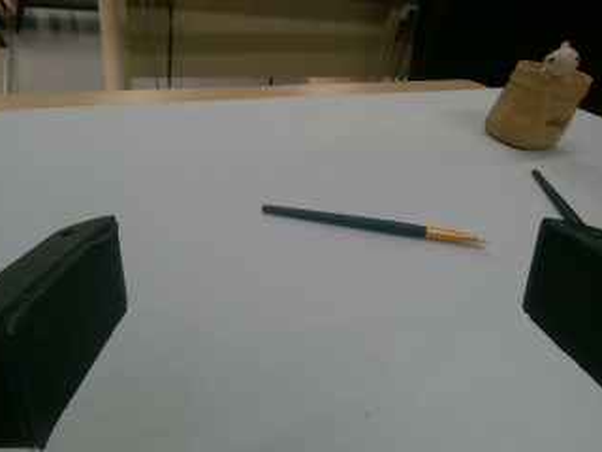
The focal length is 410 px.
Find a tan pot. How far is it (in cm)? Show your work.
Position in the image: (529, 117)
Edges: (506, 86), (568, 121)
Size in pixels = sqrt((568 - 506)^2 + (121 - 86)^2) = 71 px
Actual size: about 7.4 cm
Distance = focal length * actual size / size in pixels = 410 * 7.4 / 71 = 42.7 cm
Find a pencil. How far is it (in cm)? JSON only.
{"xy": [407, 230], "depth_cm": 26.8}
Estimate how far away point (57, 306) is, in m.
0.068
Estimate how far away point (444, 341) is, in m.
0.202
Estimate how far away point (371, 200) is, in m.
0.303
